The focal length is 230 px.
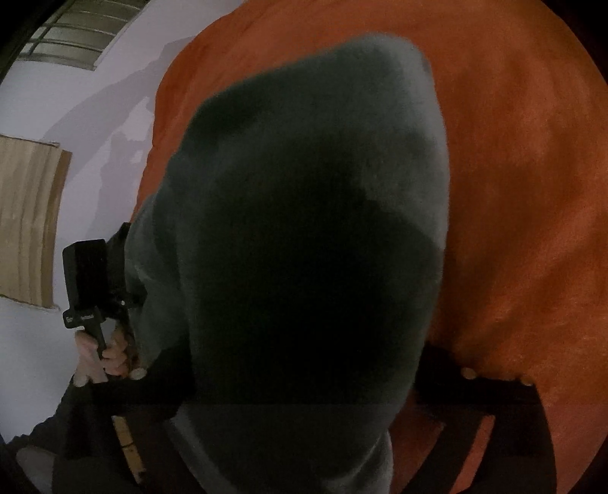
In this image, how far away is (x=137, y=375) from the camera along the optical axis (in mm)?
64

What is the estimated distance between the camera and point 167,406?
0.06m

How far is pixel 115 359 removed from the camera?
0.28 m
